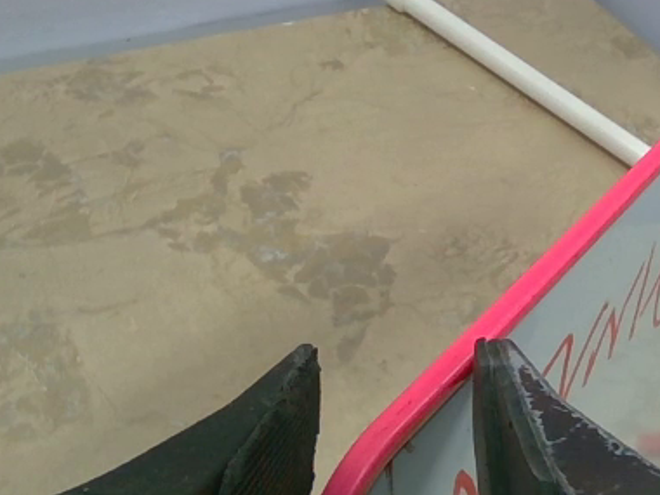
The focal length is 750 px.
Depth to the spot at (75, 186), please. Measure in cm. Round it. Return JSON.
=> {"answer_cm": 54}
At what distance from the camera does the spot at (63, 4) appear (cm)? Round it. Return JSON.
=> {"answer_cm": 63}
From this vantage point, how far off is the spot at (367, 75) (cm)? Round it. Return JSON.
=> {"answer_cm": 69}
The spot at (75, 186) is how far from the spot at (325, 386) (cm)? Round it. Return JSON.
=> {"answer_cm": 22}
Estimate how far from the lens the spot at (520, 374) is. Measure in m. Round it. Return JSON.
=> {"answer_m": 0.12}
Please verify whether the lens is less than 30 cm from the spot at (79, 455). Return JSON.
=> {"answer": false}
